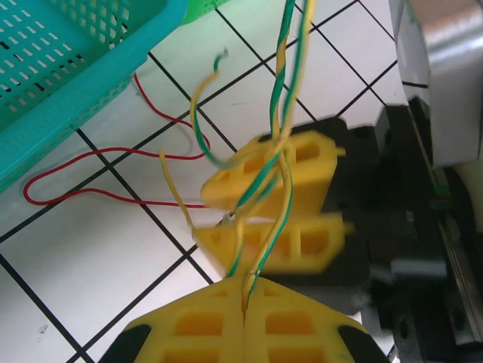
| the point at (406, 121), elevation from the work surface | 18 centimeters |
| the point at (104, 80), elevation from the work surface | 10 centimeters |
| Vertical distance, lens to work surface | 26 centimeters |
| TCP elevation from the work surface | 17 centimeters |
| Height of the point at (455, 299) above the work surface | 19 centimeters |
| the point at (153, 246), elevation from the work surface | 0 centimeters |
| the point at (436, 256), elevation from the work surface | 19 centimeters |
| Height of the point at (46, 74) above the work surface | 0 centimeters |
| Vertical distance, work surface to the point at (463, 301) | 19 centimeters |
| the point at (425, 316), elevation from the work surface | 18 centimeters |
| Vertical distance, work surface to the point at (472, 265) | 19 centimeters |
